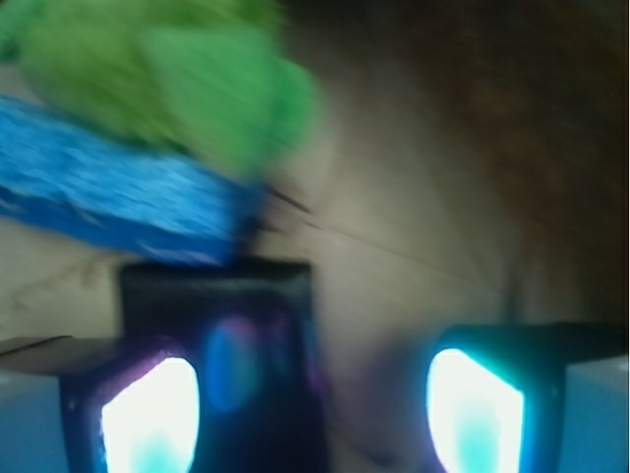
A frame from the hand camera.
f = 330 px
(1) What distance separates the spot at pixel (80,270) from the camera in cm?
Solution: 7.7 centimetres
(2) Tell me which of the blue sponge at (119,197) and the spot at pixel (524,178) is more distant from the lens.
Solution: the spot at pixel (524,178)
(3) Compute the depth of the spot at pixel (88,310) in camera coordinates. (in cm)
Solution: 7.6 centimetres
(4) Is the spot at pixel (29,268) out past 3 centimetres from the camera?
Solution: yes
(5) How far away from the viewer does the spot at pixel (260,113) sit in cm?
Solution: 3.5 centimetres
